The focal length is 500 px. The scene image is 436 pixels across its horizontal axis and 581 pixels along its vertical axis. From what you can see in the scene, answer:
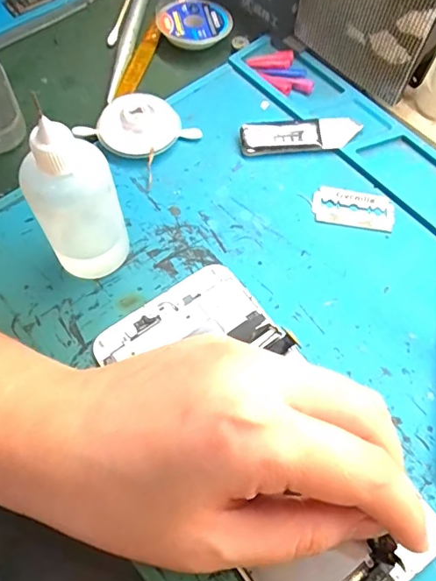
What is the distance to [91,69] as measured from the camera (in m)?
0.308

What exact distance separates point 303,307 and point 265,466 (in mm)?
111

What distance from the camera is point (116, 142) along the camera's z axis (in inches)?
10.70

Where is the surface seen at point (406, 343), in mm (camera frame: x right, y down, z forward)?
(88, 25, 229)

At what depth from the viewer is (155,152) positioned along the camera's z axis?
26.8 cm

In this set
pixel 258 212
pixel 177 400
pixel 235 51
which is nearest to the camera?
pixel 177 400

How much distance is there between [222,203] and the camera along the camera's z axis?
10.34 inches

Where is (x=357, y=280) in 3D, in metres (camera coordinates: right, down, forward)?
(0.069, -0.005, 0.244)

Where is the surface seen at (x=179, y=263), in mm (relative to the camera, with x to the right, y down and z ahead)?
(-19, -13, 247)

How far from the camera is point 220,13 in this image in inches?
12.23

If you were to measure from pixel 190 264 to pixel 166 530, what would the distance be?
130 mm

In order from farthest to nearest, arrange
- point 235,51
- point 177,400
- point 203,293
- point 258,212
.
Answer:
point 235,51 → point 258,212 → point 203,293 → point 177,400

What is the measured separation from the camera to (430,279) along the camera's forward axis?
9.47 inches

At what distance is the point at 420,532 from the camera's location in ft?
0.525

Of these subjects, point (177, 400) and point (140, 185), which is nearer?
point (177, 400)

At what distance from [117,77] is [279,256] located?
0.486 ft

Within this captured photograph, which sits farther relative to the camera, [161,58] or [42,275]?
[161,58]

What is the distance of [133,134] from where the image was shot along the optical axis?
269mm

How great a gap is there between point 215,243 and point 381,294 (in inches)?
3.38

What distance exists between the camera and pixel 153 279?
0.796 feet

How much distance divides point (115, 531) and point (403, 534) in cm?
9.3

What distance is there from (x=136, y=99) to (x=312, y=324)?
0.506ft
